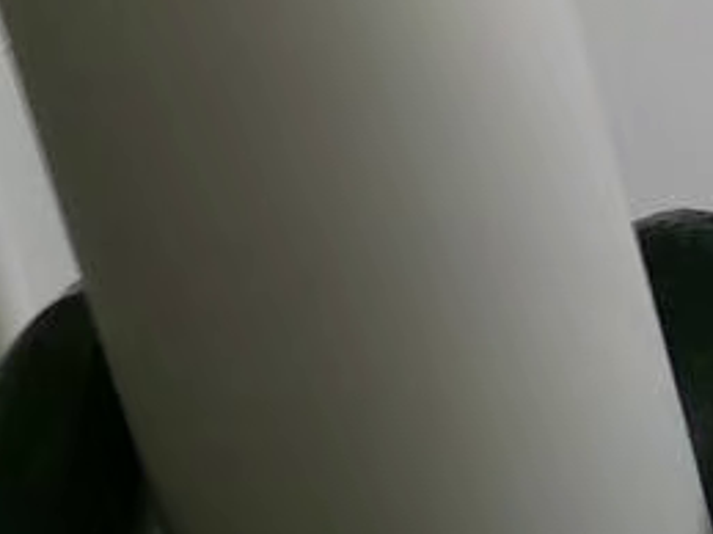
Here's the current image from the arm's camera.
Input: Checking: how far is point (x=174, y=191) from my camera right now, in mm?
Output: Somewhere near 61 millimeters.
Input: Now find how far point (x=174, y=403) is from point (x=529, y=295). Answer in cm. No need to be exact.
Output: Estimated: 2 centimeters.
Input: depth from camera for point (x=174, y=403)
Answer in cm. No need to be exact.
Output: 7 centimeters from the camera.
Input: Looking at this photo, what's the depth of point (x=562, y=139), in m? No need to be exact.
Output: Depth: 0.06 meters.
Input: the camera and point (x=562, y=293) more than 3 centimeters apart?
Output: yep
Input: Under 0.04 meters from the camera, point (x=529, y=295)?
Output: nope
